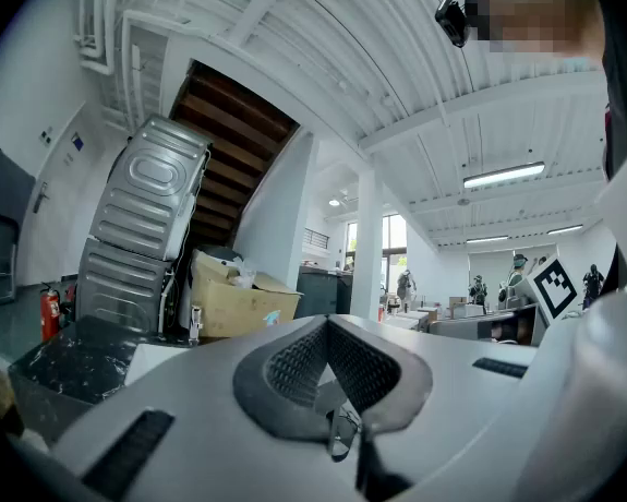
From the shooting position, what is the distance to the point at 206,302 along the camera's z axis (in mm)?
696

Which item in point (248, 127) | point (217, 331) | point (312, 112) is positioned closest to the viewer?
point (217, 331)

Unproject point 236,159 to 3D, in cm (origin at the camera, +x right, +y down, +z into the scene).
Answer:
(-92.1, -105.2, 167.2)

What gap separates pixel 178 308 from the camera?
4.148 feet

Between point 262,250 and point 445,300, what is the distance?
6.628 metres

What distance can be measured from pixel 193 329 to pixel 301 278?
39.95 inches

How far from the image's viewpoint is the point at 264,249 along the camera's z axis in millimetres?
1682

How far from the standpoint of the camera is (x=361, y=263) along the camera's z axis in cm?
180.7

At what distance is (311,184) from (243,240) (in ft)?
4.508

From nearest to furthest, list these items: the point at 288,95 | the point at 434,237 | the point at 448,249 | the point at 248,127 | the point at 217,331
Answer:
1. the point at 217,331
2. the point at 288,95
3. the point at 248,127
4. the point at 434,237
5. the point at 448,249

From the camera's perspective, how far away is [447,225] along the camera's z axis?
3.797m

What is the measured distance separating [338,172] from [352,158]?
1.138m

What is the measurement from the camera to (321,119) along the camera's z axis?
1319mm

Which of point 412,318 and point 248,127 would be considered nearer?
point 248,127

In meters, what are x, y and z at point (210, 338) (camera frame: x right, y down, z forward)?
(-0.489, 0.425, 0.680)

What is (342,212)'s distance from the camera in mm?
4147

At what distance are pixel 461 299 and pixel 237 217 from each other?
7.270 m

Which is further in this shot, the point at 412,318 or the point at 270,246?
the point at 412,318

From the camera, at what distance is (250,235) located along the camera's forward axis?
213.0 centimetres

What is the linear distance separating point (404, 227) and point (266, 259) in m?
5.176

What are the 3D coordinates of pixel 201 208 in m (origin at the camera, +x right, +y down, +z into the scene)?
(-1.610, -0.574, 2.063)

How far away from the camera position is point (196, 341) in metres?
0.599

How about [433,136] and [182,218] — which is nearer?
[182,218]
